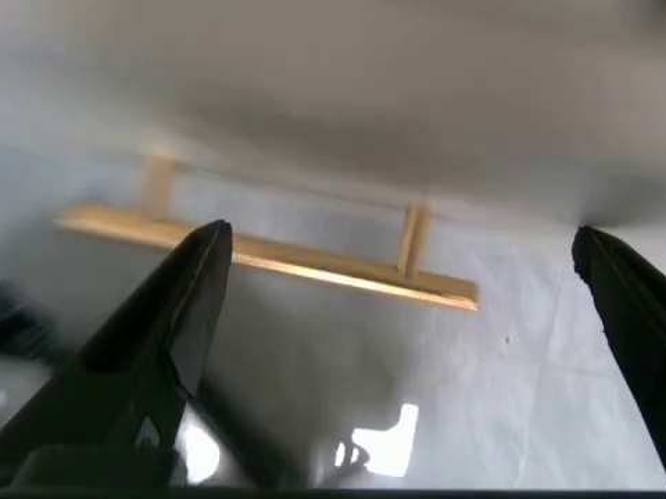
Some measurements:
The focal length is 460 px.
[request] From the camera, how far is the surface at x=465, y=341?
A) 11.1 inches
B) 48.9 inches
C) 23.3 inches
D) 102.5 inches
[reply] C
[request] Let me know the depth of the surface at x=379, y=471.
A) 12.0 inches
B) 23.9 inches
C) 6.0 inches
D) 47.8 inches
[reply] B
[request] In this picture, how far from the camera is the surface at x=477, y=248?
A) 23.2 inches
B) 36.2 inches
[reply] A
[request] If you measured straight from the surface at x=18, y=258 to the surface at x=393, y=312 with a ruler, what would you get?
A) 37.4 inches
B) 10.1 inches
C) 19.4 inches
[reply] C
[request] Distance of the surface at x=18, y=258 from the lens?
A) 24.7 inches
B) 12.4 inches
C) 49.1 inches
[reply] A
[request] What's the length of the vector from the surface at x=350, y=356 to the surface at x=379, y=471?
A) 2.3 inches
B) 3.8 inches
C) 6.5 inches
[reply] C
